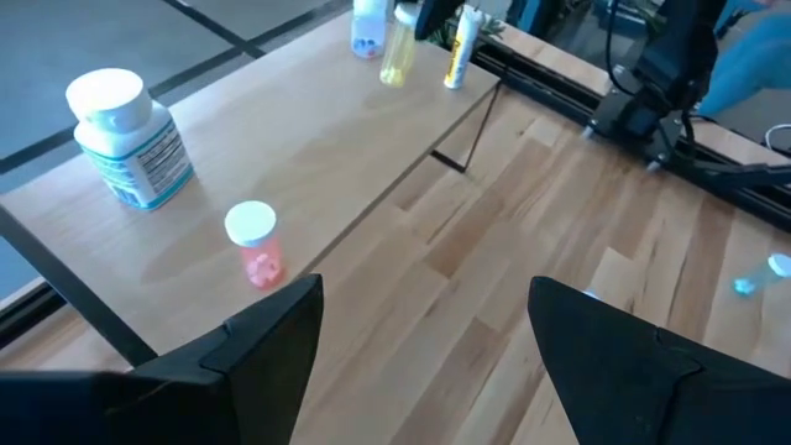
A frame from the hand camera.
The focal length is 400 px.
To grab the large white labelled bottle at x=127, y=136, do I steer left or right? Left.
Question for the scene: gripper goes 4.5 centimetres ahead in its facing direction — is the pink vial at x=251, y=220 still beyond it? Yes.
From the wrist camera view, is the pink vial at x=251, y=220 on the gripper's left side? Yes.
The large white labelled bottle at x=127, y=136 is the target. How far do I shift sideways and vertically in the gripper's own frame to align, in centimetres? Left 17.1 centimetres / up 2.5 centimetres.
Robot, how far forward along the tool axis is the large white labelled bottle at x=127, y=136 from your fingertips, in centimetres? 14.2 centimetres.
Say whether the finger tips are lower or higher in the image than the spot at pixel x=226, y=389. Higher.
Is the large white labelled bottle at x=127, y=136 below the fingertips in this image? No.
